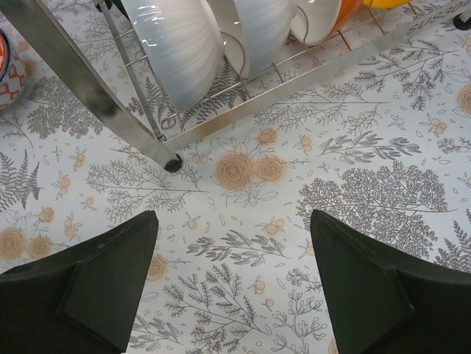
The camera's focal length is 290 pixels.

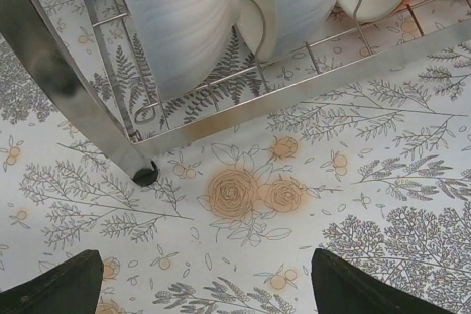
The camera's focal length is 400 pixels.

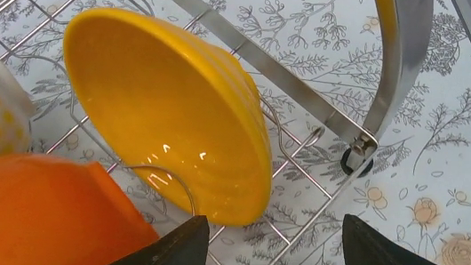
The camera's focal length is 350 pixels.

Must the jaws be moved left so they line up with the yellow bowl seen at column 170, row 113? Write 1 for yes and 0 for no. 1
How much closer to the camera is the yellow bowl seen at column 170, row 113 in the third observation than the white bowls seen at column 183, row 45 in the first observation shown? 3.4cm
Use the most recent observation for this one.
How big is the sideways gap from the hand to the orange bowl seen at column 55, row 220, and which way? 8.4cm left
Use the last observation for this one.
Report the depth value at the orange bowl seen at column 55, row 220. around 13.4cm
